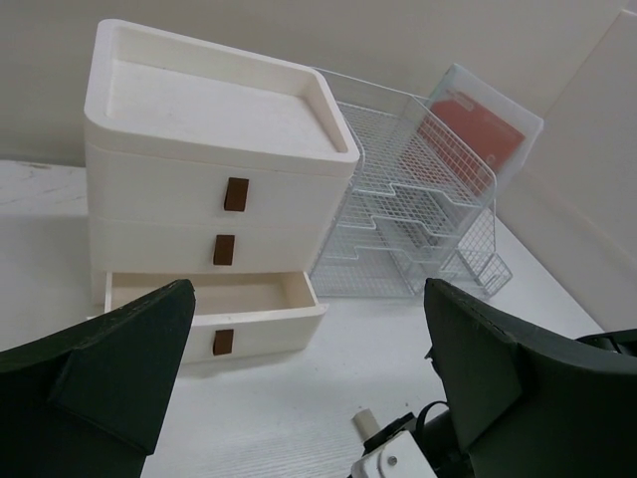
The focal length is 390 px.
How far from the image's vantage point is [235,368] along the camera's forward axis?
47.5 cm

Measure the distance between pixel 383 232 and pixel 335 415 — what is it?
0.423m

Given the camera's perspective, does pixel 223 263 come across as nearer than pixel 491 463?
No

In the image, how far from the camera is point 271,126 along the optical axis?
43.9 cm

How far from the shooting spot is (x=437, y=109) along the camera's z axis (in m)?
0.748

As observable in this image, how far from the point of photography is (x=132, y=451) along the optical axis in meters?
0.100

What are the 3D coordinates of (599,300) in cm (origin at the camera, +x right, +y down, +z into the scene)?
(60.3, 12.0, 83.5)

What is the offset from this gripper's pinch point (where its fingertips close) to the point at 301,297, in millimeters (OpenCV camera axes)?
(-21, 55, 377)

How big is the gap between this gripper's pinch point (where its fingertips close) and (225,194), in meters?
0.268

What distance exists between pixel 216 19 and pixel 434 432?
2.056 feet

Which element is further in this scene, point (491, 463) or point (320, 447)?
point (320, 447)

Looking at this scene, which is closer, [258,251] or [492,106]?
[258,251]

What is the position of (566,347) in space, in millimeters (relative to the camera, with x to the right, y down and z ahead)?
(51, 21, 80)

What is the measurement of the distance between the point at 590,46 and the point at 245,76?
0.795 meters

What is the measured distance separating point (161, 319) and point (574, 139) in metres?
1.024

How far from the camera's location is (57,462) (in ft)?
0.245

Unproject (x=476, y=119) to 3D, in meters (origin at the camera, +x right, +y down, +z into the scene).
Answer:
(0.273, -0.219, 0.682)

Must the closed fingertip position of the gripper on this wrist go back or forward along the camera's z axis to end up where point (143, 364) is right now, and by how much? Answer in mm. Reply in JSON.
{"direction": "back", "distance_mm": 43}

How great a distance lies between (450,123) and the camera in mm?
724

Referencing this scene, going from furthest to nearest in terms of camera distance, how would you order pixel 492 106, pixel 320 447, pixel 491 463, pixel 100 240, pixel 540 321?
1. pixel 540 321
2. pixel 492 106
3. pixel 320 447
4. pixel 100 240
5. pixel 491 463

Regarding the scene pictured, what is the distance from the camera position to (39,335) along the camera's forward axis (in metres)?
0.426

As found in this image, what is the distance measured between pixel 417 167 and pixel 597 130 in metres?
0.432

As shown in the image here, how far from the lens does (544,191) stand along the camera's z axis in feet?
3.116

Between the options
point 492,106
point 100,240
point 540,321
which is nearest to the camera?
point 100,240

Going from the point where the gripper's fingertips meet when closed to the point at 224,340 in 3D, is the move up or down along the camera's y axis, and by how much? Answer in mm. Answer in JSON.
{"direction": "down", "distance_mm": 91}

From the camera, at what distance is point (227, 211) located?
1.341 feet

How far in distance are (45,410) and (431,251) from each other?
707 mm
